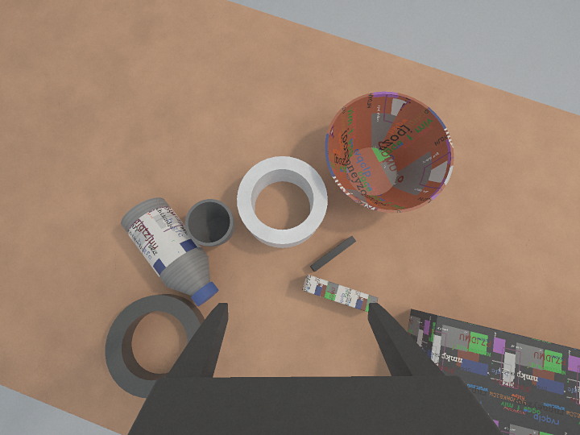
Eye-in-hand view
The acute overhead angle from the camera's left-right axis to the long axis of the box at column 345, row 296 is 18°.
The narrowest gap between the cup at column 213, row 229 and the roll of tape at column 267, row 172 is 8 mm.
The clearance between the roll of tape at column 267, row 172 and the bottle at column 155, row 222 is 59 mm.
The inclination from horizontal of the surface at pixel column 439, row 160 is 66°.
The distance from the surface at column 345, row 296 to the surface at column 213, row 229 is 189 mm.
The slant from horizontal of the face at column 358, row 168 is 0°.
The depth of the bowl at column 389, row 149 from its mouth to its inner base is 72 mm.
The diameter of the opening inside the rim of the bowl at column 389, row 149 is 145 mm.
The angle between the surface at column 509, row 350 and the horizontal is 0°.
